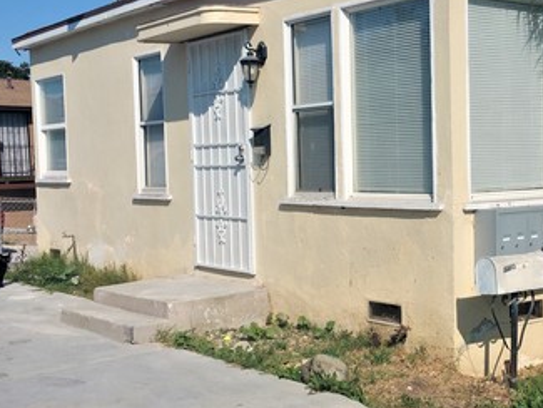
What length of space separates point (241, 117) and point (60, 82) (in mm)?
4983

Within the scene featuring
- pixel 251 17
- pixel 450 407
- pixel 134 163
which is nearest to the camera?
pixel 450 407

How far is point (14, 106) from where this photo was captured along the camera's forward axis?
30601 mm

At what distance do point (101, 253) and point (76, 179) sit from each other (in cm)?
128

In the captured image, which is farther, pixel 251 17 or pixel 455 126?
pixel 251 17

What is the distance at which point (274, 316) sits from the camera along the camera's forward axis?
348 inches

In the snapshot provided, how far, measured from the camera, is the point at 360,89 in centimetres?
774

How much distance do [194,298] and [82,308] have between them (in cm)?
152

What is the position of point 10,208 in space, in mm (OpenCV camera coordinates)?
(-7234, 117, 25539)

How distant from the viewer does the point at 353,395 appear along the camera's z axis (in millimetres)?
6244

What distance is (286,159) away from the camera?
859cm

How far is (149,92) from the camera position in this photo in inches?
436

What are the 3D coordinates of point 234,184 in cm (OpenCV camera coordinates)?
(-38, -20, 939)

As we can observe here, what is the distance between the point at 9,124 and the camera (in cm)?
3112

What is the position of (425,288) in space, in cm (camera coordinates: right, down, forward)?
(123, 67, 699)

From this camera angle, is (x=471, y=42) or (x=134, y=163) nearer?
(x=471, y=42)

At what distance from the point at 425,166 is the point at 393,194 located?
1.52ft

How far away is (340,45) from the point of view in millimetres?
7750

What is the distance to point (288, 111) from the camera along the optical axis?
851 centimetres

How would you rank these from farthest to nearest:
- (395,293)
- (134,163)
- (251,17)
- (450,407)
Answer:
(134,163) > (251,17) > (395,293) > (450,407)

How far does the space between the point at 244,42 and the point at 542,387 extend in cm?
456

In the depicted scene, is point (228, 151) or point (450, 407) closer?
point (450, 407)

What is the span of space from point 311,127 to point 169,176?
2791 millimetres
